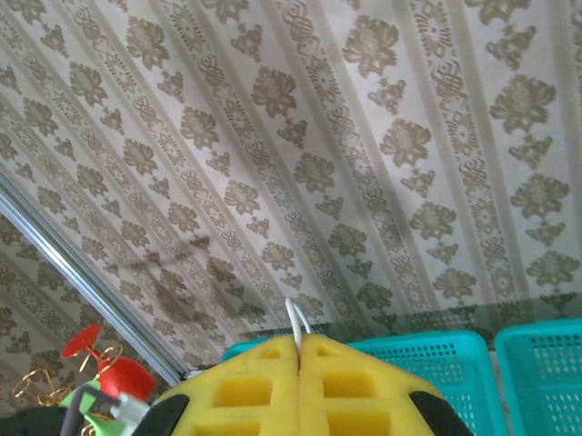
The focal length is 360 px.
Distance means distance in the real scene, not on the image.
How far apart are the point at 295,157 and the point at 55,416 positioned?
1.352ft

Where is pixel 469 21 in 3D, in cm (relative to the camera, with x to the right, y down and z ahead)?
(19.5, -21.8, 38.9)

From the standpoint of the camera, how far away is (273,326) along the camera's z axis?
0.79 m

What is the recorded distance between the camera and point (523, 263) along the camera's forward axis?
0.54m

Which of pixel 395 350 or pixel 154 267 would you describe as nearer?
pixel 395 350

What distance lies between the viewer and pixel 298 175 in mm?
559

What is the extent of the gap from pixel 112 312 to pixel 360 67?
0.81 meters

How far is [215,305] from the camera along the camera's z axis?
809 millimetres

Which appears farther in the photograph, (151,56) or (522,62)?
(151,56)

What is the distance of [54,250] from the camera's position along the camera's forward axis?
0.79 metres

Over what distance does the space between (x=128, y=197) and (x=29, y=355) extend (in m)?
0.40

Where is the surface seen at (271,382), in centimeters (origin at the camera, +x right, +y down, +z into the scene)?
(-0.4, 3.3, 7.1)

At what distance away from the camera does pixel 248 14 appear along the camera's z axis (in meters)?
0.44

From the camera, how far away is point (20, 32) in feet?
1.77

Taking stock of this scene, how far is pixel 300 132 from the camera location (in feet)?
1.70

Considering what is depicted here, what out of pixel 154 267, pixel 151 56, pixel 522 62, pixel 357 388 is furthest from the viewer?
pixel 154 267

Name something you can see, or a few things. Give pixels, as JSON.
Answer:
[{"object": "white cable", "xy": [294, 320]}]

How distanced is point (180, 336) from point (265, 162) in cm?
59.3
